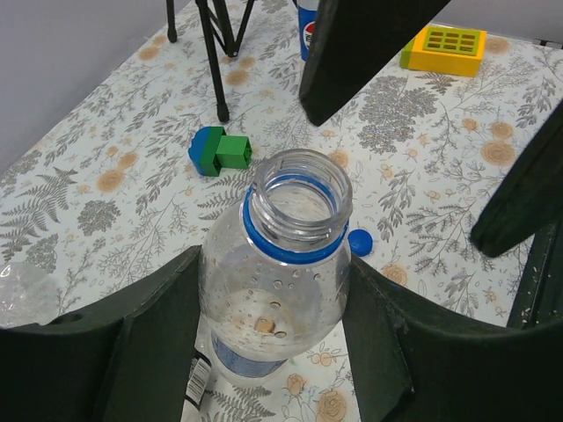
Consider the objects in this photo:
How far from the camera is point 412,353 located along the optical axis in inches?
2.73

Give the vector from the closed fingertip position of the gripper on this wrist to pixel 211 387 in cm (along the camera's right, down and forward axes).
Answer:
(-6.3, 15.8, 19.9)

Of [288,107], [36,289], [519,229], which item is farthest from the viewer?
[288,107]

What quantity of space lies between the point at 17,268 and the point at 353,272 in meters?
0.41

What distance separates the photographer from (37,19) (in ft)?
1.70

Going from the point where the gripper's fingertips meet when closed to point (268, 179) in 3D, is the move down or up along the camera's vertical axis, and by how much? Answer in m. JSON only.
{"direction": "up", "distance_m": 0.028}

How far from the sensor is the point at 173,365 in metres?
0.10

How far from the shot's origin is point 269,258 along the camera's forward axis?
0.341 feet

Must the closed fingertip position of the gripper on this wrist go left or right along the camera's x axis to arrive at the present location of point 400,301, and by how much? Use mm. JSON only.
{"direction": "right", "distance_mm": 34}

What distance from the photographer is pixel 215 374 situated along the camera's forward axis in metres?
0.35

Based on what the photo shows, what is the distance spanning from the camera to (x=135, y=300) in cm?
8.8

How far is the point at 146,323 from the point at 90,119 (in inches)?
23.56

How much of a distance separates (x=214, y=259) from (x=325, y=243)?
0.04m

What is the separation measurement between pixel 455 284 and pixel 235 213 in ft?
1.10

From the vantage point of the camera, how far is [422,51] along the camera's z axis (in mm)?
504

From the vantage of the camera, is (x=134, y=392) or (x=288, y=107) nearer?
(x=134, y=392)

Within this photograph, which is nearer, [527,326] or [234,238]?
[234,238]

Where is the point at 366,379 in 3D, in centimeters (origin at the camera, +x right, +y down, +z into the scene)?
(2.8, 5.0, 10.3)

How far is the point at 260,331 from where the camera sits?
116 mm

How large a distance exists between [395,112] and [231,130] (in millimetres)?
240

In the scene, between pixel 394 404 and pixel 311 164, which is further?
pixel 311 164

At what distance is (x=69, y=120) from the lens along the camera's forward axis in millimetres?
582

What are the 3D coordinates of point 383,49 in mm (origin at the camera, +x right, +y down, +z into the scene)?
(33, -50, 104)

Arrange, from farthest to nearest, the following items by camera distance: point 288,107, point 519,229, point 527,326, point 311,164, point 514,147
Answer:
point 288,107 → point 514,147 → point 527,326 → point 311,164 → point 519,229

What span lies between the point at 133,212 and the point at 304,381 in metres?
0.31

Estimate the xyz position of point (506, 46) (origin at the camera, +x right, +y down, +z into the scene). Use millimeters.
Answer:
(360, -261, 530)

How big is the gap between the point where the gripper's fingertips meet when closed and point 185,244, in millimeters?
305
